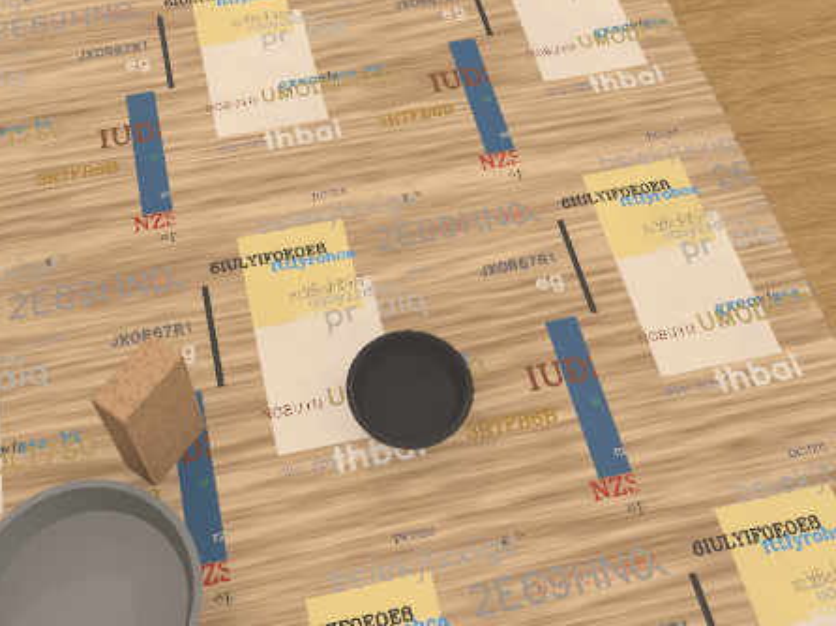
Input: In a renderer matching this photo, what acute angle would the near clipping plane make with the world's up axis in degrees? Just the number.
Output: 62
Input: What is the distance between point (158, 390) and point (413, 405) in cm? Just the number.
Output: 14
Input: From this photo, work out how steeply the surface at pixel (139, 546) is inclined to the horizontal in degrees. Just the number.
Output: 0
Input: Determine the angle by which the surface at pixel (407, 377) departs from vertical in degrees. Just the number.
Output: 90
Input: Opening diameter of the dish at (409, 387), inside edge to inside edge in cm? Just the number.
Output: 6
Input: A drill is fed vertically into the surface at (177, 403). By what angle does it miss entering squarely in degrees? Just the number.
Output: 90
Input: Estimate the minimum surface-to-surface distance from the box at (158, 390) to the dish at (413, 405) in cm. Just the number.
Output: 7
